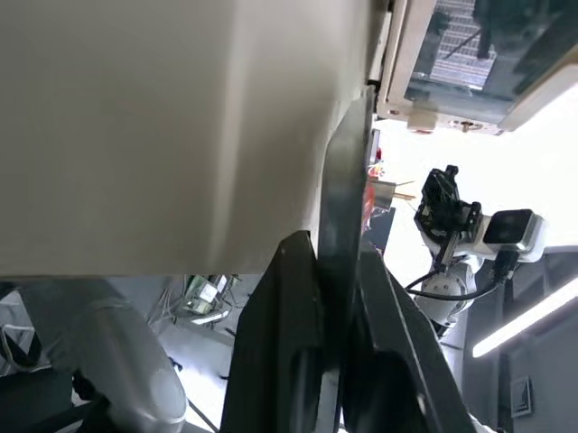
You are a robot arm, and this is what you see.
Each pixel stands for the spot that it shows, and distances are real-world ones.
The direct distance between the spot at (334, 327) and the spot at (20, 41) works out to 7 cm.
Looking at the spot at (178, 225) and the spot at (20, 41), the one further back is the spot at (178, 225).
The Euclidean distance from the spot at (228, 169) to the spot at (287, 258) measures 4 cm.
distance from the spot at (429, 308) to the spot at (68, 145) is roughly 44 cm
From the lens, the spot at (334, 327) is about 7 cm away.
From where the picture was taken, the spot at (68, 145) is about 7 cm away.
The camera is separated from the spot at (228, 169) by 10 cm.
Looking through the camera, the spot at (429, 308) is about 43 cm away.
